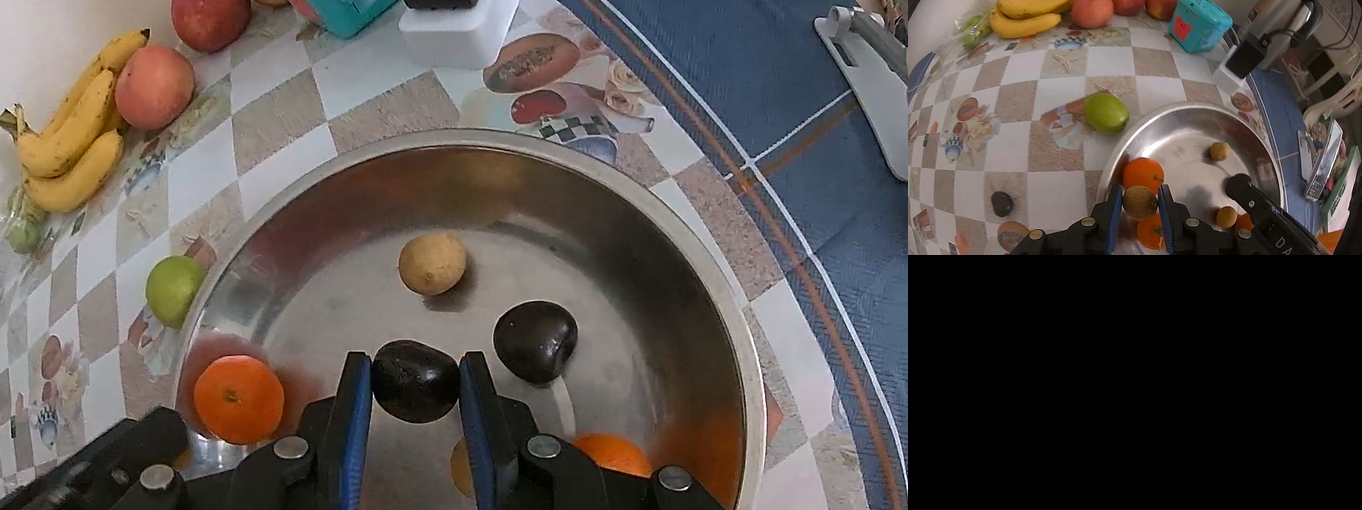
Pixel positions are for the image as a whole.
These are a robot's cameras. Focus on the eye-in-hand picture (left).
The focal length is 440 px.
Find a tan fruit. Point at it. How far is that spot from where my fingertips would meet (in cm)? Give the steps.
Where the fingertips would meet: at (413, 374), depth ≈ 12.9 cm
Tan fruit: at (432, 264), depth ≈ 16.2 cm
Ahead = object depth - fingertip depth = 16.2 - 12.9 = 3.3 cm
Right of the fingertips ≈ 0.7 cm
Down from the fingertips ≈ -3.2 cm
Straight-line distance = sqrt(ahead^2 + right^2 + down^2) = sqrt(3.3^2 + 0.7^2 + (-3.2)^2) = 4.6 cm
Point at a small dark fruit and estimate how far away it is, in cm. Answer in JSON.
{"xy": [416, 389], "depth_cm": 11.2}
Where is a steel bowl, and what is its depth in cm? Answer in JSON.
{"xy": [685, 234], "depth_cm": 11.8}
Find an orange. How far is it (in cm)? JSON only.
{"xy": [239, 399], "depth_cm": 16.0}
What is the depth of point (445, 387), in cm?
11.4
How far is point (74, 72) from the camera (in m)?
0.352
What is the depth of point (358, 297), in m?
0.191
